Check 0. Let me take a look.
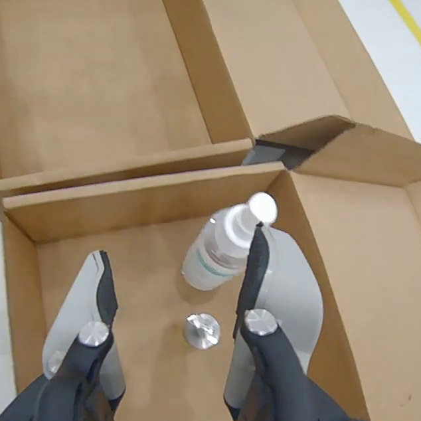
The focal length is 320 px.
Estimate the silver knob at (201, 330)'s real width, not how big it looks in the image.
2.6cm
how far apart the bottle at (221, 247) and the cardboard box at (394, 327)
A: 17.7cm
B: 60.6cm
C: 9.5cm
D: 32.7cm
A
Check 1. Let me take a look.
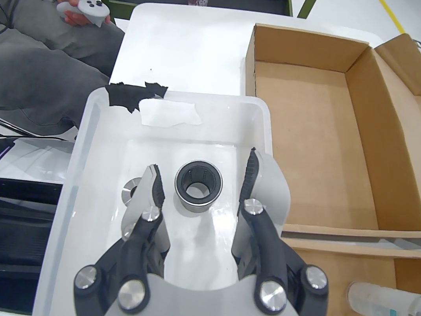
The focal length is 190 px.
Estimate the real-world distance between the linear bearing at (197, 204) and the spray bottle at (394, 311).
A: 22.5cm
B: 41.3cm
A
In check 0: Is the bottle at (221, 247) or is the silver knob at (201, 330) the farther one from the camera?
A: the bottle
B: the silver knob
B
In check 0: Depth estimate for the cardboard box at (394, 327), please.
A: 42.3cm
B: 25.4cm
B
